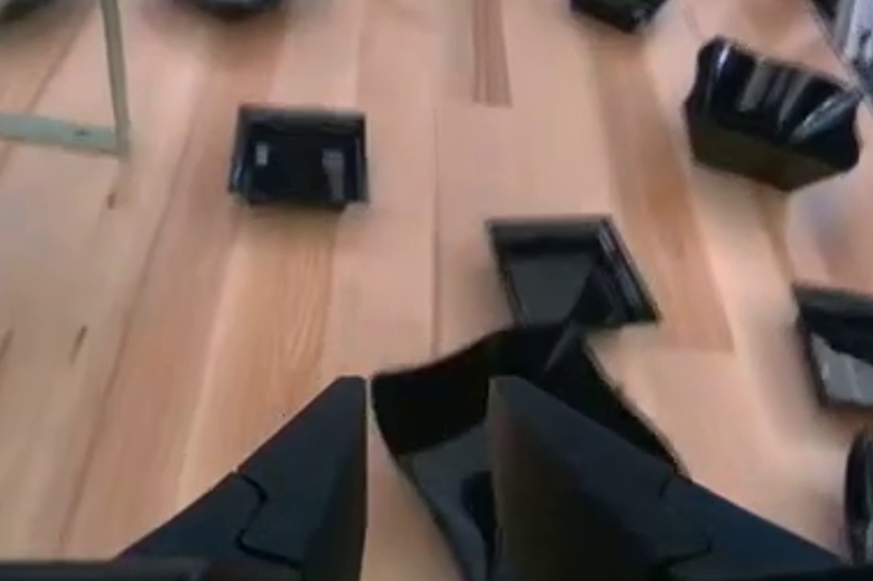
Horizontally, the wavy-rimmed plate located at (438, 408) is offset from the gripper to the right.
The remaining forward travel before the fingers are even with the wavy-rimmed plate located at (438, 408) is 0.14 m.
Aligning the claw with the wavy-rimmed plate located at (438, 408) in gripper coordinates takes 0.02 m right and 0.08 m down.
